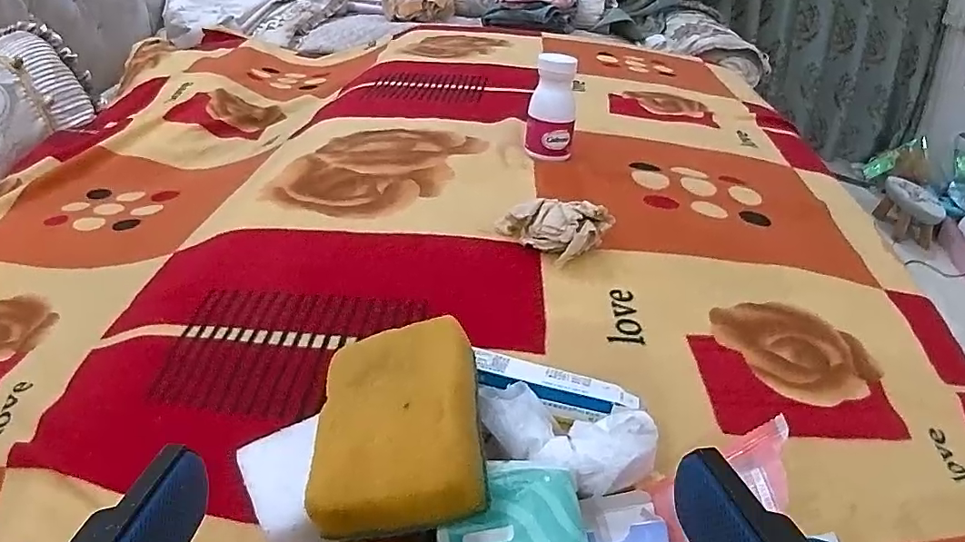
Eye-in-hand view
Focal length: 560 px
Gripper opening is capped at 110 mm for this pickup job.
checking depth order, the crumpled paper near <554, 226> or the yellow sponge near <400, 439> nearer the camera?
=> yellow sponge
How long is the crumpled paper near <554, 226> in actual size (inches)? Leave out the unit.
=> 2.7
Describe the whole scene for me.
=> A bed is covered with a red, orange and cream patterned blanket with roses and the word love on it. A yellow sponge sits among crumpled tissue and small packages near the dark gripper tips, with a crumpled brown paper and a white bottle further back. Cushions and folded fabrics are at the edges of the bed, with a grey patterned curtain behind.
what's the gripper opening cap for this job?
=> It's capped at 110 mm.
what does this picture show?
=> It shows a gripper's view over a patterned bed with a sponge, tissues, packages, a crumpled paper and a white bottle on it.
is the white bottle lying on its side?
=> No, it's standing upright.
